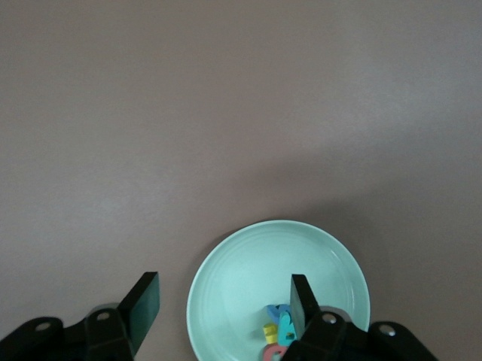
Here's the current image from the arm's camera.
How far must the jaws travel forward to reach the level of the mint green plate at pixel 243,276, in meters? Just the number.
0.166

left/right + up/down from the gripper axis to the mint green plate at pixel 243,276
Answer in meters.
right by 0.010 / down by 0.059

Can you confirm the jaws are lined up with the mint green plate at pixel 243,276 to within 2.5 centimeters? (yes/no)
no

